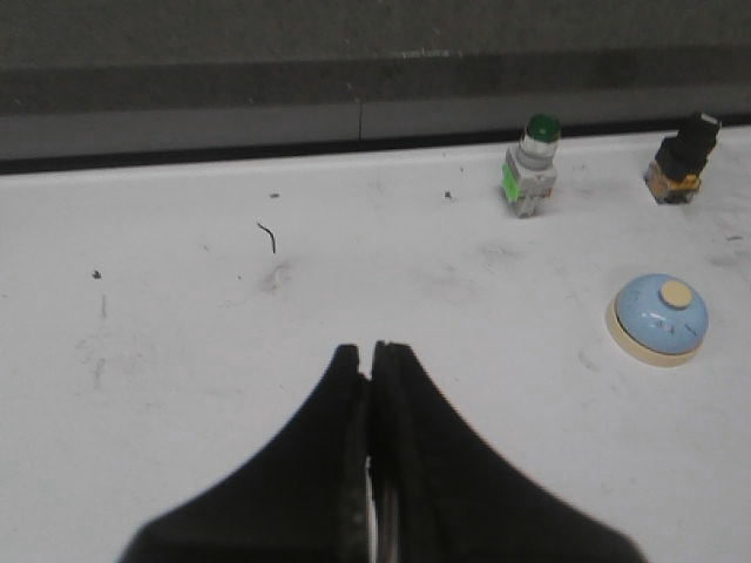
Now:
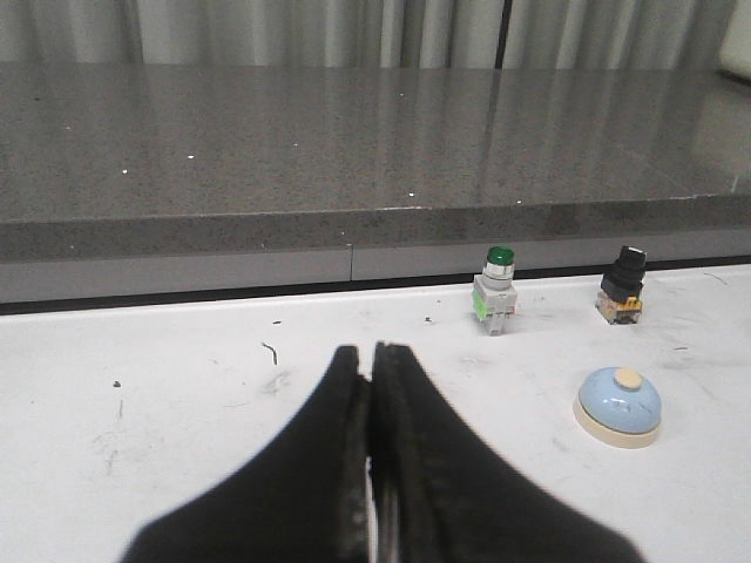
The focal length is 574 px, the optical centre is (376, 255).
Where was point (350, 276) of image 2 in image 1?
[358, 134]
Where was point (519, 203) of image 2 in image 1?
[572, 48]
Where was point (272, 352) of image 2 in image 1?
[270, 236]
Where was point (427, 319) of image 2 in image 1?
[447, 195]
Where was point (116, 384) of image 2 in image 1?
[96, 274]
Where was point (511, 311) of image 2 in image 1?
[546, 193]
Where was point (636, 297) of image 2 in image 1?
[696, 175]
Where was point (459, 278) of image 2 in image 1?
[489, 137]
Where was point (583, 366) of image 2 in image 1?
[622, 259]
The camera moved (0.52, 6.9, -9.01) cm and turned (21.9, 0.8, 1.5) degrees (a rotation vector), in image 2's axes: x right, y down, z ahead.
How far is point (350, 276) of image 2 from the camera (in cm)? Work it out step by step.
Match in image 1: (358, 134)
Lens distortion: small
With the camera's turn undone = (358, 134) rotated by (-21.9, -0.8, -1.5) degrees = (350, 357)
Parallax in y = 357 - 276 = 81 px
Pixels from centre = 357 - 255 = 102 px
Depth = (focal length * move down - pixels from centre * move ahead) / parallax = (574 * 6.9 - 102 * (-9.01)) / 81 = (3960.6 - (-919.02)) / 81 = 4879.62 / 81 = 60.2 cm
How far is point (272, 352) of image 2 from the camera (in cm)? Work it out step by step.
Match in image 1: (270, 236)
Lens distortion: small
With the camera's turn undone = (270, 236) rotated by (-21.9, -0.8, -1.5) degrees = (257, 467)
Parallax in y = 467 - 352 = 115 px
Pixels from centre = 467 - 255 = 212 px
Depth = (focal length * move down - pixels from centre * move ahead) / parallax = (574 * 6.9 - 212 * (-9.01)) / 115 = (3960.6 - (-1910.12)) / 115 = 5870.72 / 115 = 51.0 cm
